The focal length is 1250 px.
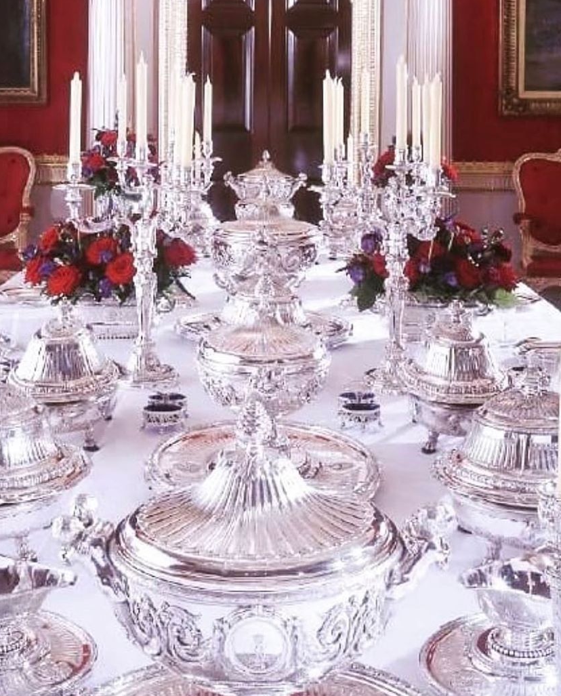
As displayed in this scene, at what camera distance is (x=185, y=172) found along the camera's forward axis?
119 inches

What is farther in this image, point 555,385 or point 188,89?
point 188,89

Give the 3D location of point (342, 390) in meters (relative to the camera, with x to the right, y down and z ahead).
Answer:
(0.12, 0.08, 2.49)

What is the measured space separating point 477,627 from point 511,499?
0.19 meters

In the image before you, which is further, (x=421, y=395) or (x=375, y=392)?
(x=375, y=392)

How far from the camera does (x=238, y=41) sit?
776 centimetres

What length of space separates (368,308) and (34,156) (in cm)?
489

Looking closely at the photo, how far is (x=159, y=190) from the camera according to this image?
2.76m

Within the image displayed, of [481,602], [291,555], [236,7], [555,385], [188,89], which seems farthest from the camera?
[236,7]

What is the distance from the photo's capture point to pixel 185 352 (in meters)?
2.92

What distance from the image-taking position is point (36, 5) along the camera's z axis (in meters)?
7.57

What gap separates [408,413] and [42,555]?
93cm

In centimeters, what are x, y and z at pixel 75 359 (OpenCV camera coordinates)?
(-36, 2, 219)

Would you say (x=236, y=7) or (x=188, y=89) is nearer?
(x=188, y=89)

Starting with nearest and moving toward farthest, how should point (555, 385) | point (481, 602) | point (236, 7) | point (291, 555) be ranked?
point (291, 555), point (481, 602), point (555, 385), point (236, 7)

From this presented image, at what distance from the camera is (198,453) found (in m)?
1.94

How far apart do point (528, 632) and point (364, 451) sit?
2.21 ft

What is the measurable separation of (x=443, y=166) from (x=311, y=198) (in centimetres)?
449

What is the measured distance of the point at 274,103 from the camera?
25.6 ft

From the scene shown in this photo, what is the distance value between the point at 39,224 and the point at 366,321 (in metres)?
4.97

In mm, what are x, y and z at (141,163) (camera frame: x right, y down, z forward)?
(-286, -378, 2555)

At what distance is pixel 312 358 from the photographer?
201 centimetres

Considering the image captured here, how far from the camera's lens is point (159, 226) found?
297 cm
